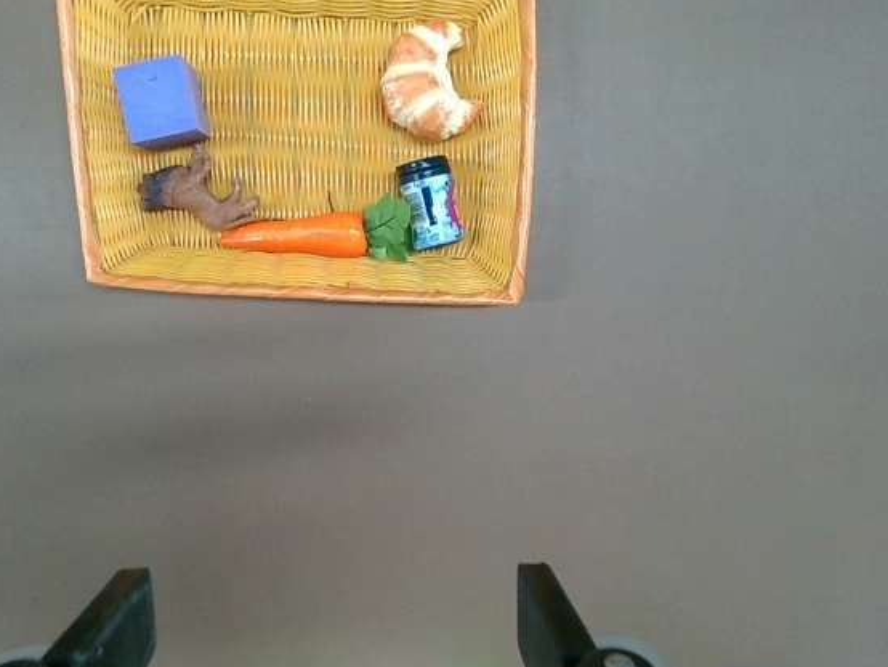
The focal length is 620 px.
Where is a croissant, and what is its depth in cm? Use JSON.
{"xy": [423, 101], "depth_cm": 53.8}
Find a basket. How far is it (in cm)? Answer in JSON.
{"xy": [287, 40], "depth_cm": 57.1}
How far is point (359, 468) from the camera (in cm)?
64.8
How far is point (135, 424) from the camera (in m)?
0.643
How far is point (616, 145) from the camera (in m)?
0.586
